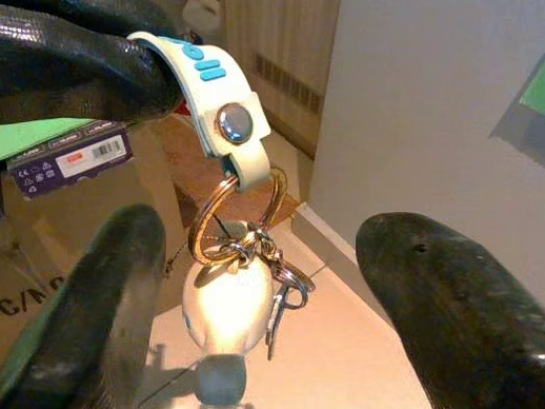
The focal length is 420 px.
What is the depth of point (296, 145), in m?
1.10
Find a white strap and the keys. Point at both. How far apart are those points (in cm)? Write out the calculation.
White strap: pixel (213, 96), depth ≈ 8.4 cm
Keys: pixel (239, 296), depth ≈ 12.0 cm
Difference across the image ≈ 4.8 cm
Depth difference = 12.0 - 8.4 = 3.6 cm
Total distance = √(difference across the image² + depth difference²) = √(4.8² + 3.6²) = 6.0 cm
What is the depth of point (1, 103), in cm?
8.5
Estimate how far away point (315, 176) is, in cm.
84.0
